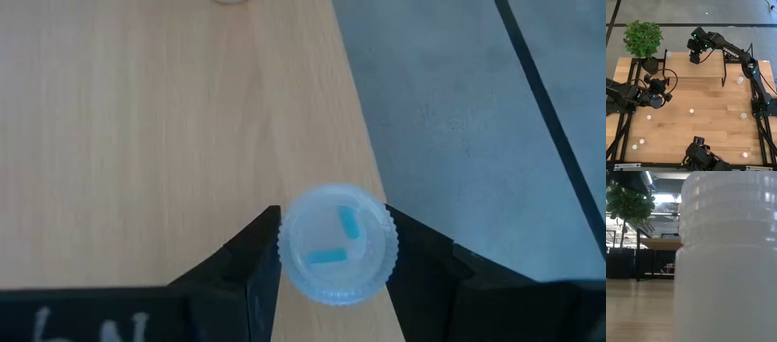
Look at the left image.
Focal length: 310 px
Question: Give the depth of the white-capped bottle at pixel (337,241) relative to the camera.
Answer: 8.0 cm

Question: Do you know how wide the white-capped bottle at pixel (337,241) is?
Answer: 3.2 cm

